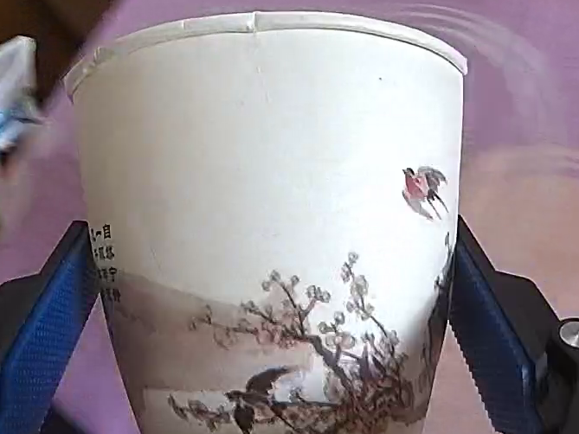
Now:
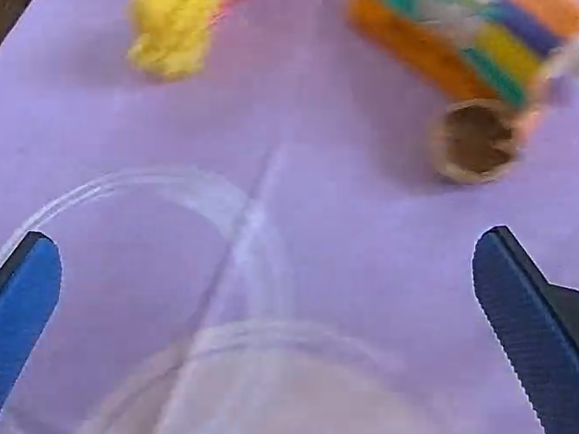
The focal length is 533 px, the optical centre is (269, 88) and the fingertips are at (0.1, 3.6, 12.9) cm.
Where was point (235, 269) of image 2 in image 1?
[514, 99]
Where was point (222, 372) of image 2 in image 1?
[511, 192]
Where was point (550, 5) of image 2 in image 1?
out of view
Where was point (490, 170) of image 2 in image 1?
out of view
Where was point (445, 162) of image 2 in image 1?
out of view
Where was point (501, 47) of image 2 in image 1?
out of view
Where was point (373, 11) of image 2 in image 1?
out of view
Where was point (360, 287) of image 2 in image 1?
out of view
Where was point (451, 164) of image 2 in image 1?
out of view
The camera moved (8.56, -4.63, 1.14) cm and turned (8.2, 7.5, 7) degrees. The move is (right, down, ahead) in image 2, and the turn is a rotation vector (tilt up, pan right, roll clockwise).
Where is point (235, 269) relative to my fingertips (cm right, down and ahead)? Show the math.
In image 1: (514, 99)
Lens distortion: too large to triangulate
Depth ≈ 19.4 cm
Right of the camera ≈ -1.3 cm
Down from the camera ≈ 6.9 cm
Offset = (right, down, depth) - fingertips = (-1.3, 6.9, 19.4) - (0.1, 3.6, 12.9) = (-1.4, 3.3, 6.5) cm
Would closing now pinch that exact spot? no
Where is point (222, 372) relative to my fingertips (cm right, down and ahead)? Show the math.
In image 1: (511, 192)
Lens distortion: too large to triangulate
Depth ≈ 17.1 cm
Right of the camera ≈ -1.7 cm
Down from the camera ≈ 10.2 cm
Offset = (right, down, depth) - fingertips = (-1.7, 10.2, 17.1) - (0.1, 3.6, 12.9) = (-1.8, 6.6, 4.2) cm
Would closing now pinch that exact spot? no
